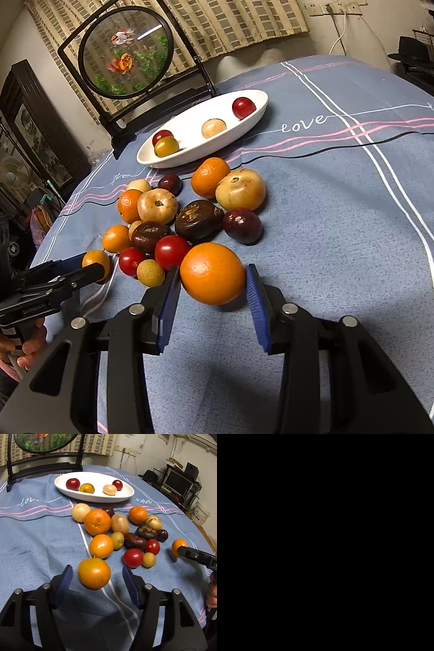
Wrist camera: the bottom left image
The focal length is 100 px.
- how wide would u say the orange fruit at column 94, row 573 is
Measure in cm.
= 3.8
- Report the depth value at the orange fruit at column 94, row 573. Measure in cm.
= 10.6
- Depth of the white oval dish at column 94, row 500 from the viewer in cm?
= 22.3
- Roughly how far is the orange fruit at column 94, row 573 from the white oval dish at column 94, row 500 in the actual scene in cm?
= 17.3
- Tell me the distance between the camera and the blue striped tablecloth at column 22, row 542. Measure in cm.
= 13.2
